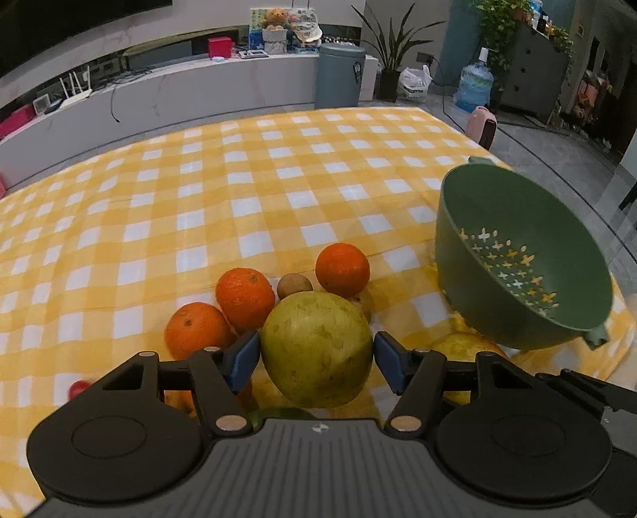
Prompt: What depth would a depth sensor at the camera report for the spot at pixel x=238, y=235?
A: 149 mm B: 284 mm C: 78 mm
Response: B

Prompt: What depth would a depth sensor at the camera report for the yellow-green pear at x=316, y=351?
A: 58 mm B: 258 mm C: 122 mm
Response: C

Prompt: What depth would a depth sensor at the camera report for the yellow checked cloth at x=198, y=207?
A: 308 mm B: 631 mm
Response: A

